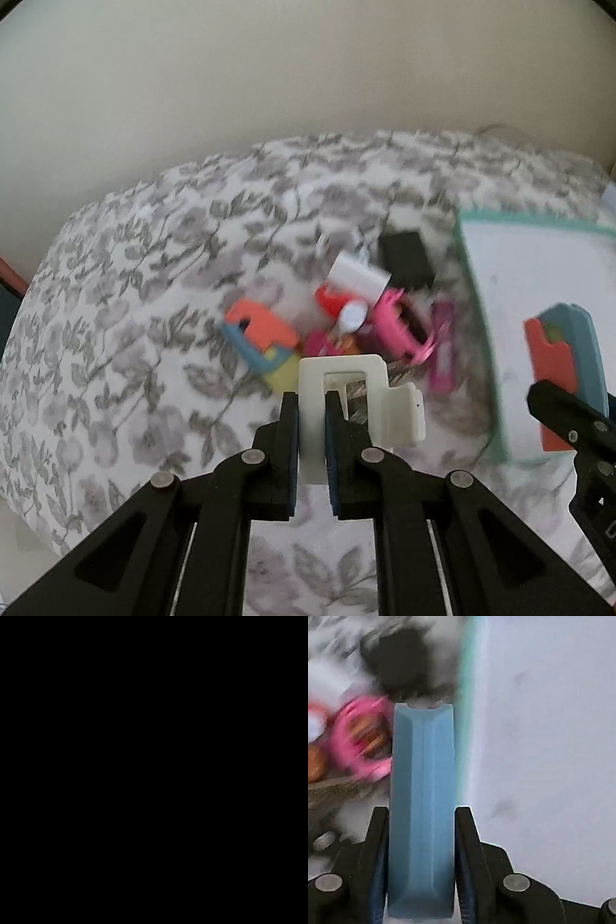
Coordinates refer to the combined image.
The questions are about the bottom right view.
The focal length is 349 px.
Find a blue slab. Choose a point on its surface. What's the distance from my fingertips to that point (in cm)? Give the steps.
Where the fingertips would meet: pixel (419, 821), depth ≈ 12.9 cm
Blue slab: pixel (421, 803), depth ≈ 9.5 cm
Forward = object depth - fingertip depth = 9.5 - 12.9 = -3.4 cm
Right of the fingertips ≈ 0.0 cm
Down from the fingertips ≈ -1.5 cm
Distance = √(forward² + right² + down²) = √((-3.4)² + 0.0² + (-1.5)²) = 3.7 cm
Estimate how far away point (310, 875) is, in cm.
22.9
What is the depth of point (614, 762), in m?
0.193
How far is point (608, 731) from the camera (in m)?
0.204
